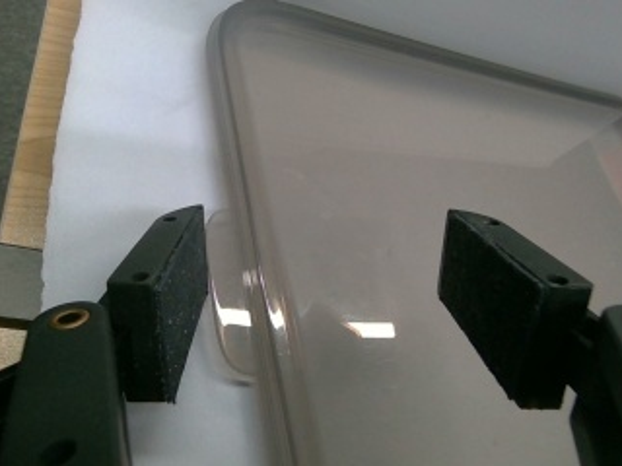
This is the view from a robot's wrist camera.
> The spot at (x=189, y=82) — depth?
In this image, the depth of the spot at (x=189, y=82) is roughly 12.6 cm.
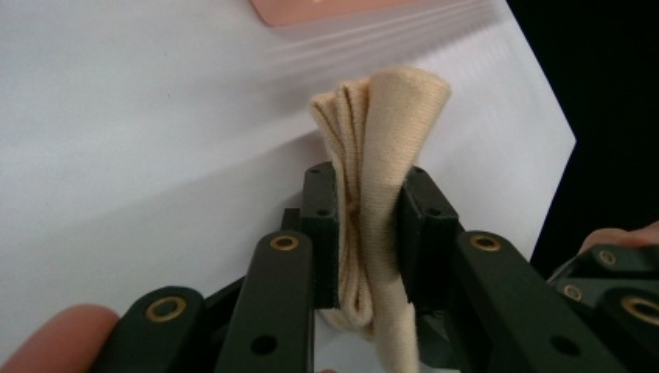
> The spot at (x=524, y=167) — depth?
In this image, the depth of the spot at (x=524, y=167) is roughly 25.0 cm.
